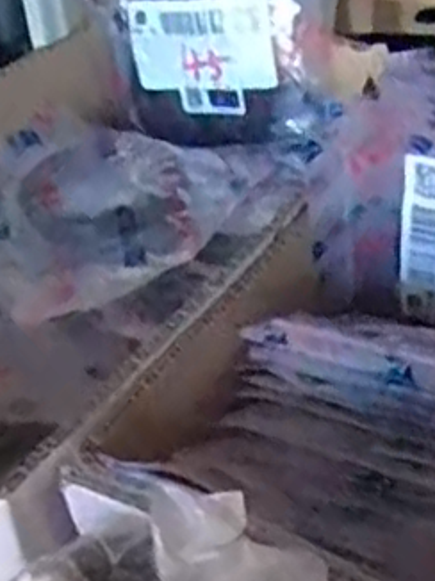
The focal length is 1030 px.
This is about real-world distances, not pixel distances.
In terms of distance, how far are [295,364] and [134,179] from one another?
0.19m

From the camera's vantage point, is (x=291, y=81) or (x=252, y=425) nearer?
(x=252, y=425)

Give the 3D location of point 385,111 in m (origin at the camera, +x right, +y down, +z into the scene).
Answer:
(0.070, -0.073, 0.430)

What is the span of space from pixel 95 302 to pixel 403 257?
13.7 cm

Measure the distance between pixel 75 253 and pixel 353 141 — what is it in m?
0.15

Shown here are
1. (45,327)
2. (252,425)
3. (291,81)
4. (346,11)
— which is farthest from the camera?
(346,11)

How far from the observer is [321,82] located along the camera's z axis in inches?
22.78

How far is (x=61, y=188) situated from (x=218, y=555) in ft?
1.04

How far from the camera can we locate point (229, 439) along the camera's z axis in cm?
38.2

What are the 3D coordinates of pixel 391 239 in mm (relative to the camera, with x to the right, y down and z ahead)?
(77, -22, 456)

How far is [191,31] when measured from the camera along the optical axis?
0.59m

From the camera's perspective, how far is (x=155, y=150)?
1.861 feet

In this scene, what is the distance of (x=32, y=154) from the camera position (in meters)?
0.58

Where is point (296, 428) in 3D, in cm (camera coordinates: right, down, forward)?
(3.1, 5.3, 39.4)

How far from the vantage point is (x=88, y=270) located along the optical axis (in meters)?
0.50

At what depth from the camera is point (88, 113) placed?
617 millimetres

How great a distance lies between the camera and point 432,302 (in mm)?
465

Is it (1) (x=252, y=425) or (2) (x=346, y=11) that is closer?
(1) (x=252, y=425)

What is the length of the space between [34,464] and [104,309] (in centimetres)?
13.4

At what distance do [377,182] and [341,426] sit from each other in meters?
0.11

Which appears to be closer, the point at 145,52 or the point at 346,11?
the point at 145,52

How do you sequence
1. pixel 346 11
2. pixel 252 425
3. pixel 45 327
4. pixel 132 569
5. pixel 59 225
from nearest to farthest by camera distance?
pixel 132 569 < pixel 252 425 < pixel 45 327 < pixel 59 225 < pixel 346 11

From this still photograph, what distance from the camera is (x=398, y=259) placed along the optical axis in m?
0.46
